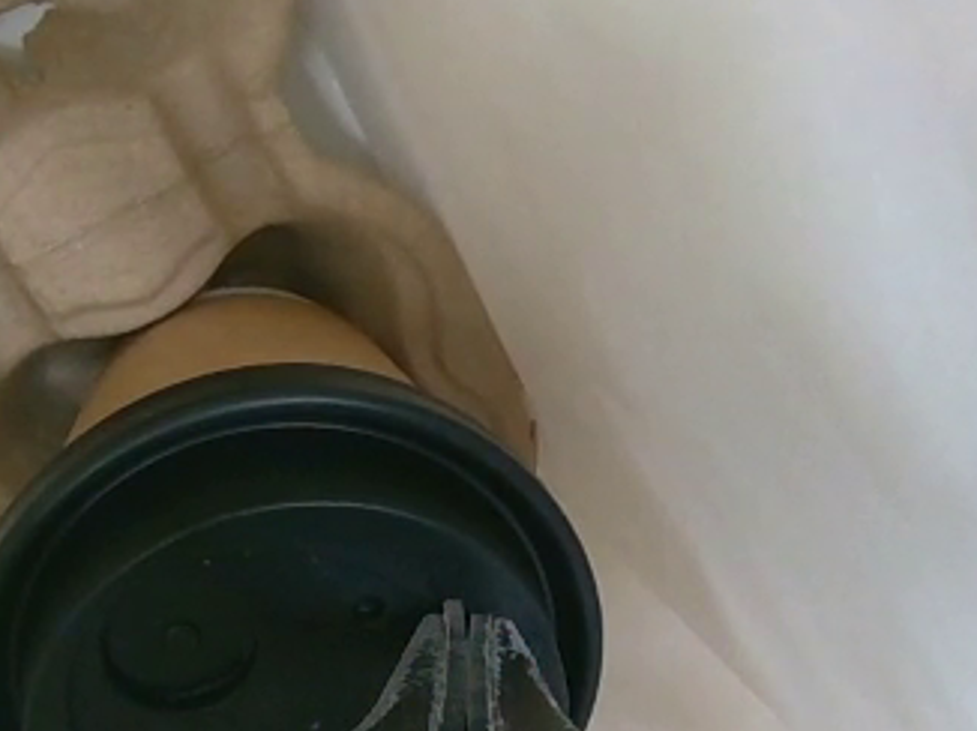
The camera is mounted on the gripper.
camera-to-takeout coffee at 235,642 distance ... 172 mm.
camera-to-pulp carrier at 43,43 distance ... 226 mm.
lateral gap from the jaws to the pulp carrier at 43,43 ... Left 82 mm.
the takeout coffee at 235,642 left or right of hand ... Left.
